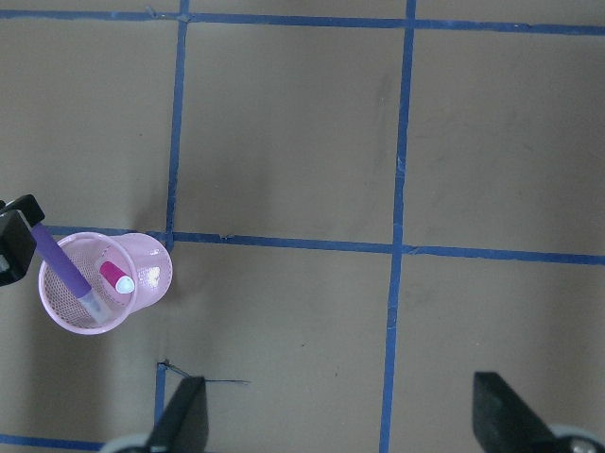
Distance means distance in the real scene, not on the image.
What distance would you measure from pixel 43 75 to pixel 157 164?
0.537 feet

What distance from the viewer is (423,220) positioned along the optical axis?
0.47 metres

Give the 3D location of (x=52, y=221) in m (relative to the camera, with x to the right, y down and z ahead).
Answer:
(-0.281, -0.006, 0.489)

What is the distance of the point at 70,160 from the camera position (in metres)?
0.49

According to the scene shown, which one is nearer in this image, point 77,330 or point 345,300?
point 77,330

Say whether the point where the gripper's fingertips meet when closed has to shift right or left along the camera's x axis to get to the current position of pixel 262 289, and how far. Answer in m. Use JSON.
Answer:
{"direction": "left", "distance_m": 0.058}

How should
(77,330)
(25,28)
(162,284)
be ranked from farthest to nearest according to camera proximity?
(25,28) → (162,284) → (77,330)

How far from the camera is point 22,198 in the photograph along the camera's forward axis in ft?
1.06

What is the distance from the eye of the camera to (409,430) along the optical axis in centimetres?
47.2

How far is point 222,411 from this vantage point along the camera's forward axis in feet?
1.58

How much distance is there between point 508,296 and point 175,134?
15.65 inches

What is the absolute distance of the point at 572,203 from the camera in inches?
18.10

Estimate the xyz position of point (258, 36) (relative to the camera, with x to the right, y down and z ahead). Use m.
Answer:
(-0.050, -0.206, 0.475)

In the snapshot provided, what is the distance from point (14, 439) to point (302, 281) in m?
0.38

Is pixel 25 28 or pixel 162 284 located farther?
pixel 25 28

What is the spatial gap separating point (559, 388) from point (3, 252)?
513 mm

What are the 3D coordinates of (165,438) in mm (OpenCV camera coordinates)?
(-35, 53, 110)

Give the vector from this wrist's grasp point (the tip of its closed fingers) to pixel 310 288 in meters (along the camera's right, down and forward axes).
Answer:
(-0.005, 0.009, 0.315)

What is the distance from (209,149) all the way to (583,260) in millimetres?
414

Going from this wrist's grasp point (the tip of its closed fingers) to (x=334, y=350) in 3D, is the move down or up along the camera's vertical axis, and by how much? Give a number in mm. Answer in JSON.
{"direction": "down", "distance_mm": 77}

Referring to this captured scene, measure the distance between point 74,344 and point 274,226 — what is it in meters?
0.26

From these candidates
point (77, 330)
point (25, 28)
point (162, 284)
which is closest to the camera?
point (77, 330)

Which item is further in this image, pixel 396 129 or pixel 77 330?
pixel 396 129

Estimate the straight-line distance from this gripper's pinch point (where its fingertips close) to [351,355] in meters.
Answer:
0.33

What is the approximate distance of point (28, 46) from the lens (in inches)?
19.23

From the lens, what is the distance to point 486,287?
18.34 inches

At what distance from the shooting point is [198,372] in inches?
19.02
